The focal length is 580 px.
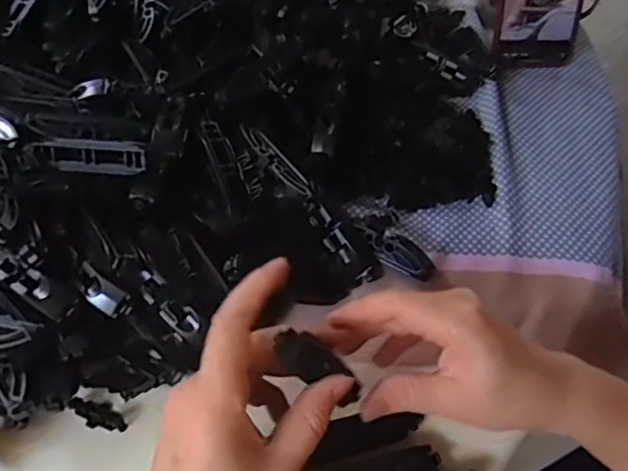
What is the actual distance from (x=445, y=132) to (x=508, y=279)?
0.131 metres

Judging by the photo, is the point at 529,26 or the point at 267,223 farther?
the point at 529,26

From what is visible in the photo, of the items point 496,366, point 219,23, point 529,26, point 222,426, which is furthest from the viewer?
point 529,26

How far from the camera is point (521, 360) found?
0.958ft

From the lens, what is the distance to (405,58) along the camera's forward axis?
0.473m

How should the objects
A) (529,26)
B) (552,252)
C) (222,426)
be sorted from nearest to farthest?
1. (222,426)
2. (552,252)
3. (529,26)

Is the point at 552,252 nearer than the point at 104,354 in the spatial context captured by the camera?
No

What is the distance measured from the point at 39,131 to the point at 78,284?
0.109 meters

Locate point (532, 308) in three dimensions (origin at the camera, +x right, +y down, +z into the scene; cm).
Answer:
(14.6, 4.8, 37.4)

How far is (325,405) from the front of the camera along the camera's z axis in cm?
27.3

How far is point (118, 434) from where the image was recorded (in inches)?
13.67

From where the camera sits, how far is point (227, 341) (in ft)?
0.835

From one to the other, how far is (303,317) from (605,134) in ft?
1.021

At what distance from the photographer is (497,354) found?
0.284 metres

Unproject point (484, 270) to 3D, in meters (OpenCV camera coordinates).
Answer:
(0.119, 0.024, 0.393)

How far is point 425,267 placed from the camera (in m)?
0.381

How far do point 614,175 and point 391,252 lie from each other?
0.214 metres

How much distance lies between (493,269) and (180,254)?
20.9cm

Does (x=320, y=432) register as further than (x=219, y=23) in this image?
No

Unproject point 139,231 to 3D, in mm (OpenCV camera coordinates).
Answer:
(-107, -3, 372)

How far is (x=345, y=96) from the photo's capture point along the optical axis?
1.435 feet

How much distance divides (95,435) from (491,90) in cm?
39.9

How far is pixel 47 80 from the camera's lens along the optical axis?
1.556 feet
